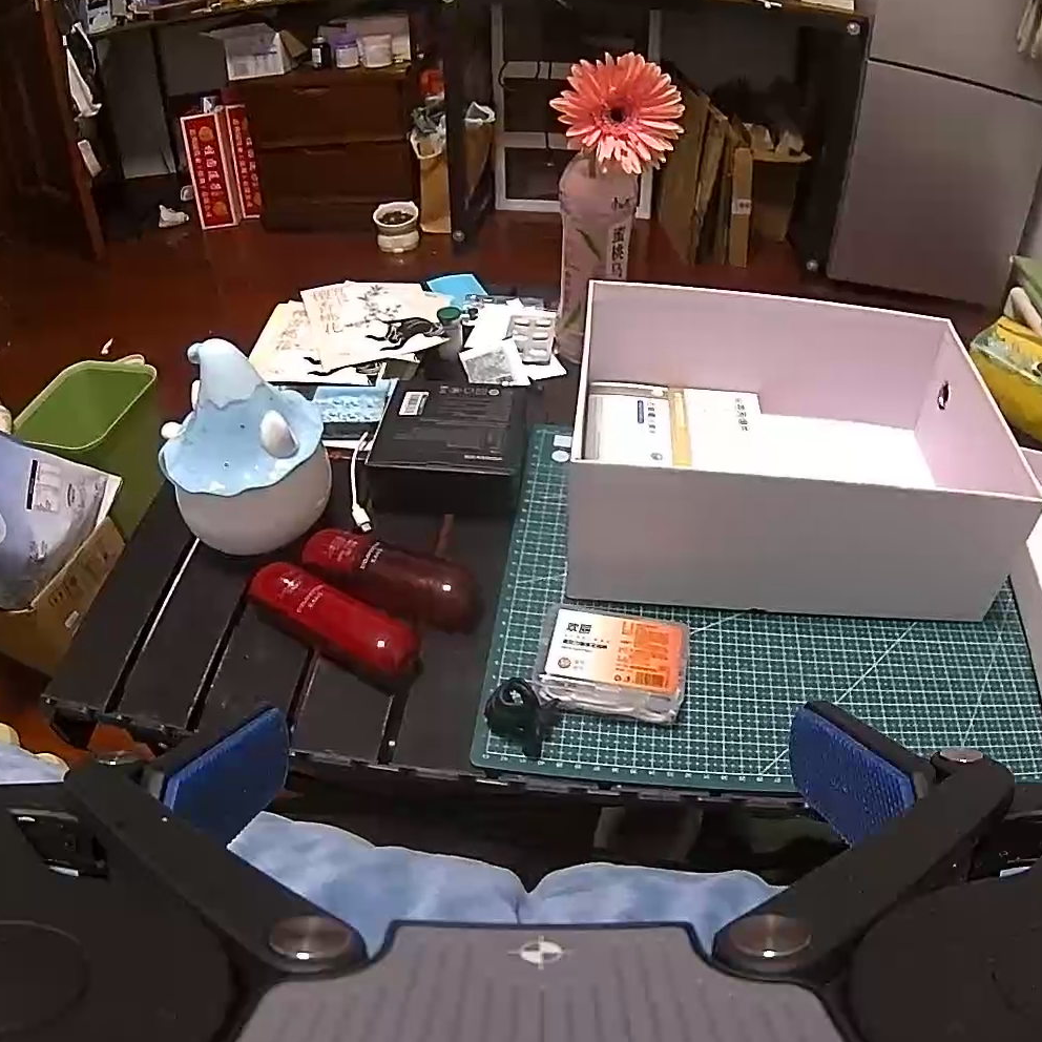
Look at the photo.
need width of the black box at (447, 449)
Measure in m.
0.106 m
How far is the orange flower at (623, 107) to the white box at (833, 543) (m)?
0.352 m
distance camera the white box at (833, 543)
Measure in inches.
16.9 in
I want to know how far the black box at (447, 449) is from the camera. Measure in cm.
52.6 cm
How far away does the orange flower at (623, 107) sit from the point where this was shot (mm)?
523 mm
